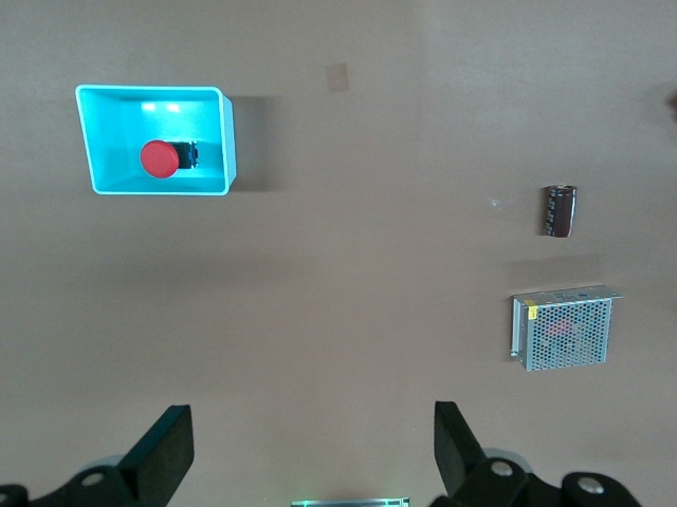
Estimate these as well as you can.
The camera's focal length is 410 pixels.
Lengthwise, the dark cylinder comes in at around 64 mm.
The vector from the red button near (x=159, y=153) to the dark cylinder near (x=561, y=210) has a length of 465 mm.
Depth comparison of the red button and the dark cylinder: the farther is the dark cylinder.
